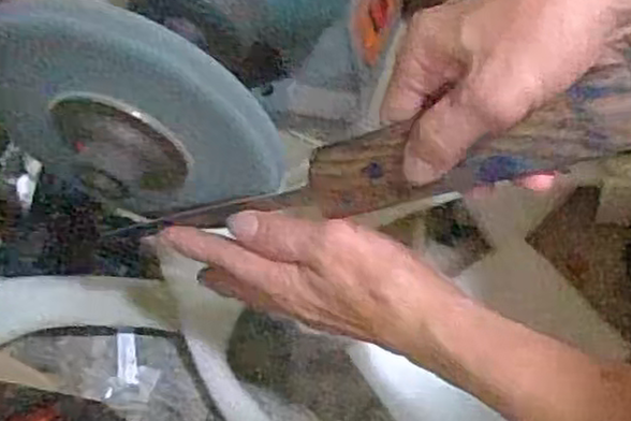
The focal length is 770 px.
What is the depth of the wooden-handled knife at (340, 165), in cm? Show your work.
Opposite edges: (105, 235), (630, 94)
True size across the view ≈ 26.9 cm
Size in the image = sqrt((630 - 105)^2 + (235 - 94)^2) = 544 px
Depth = focal length * true size / size in the image = 770 * 26.9 / 544 = 38.1 cm
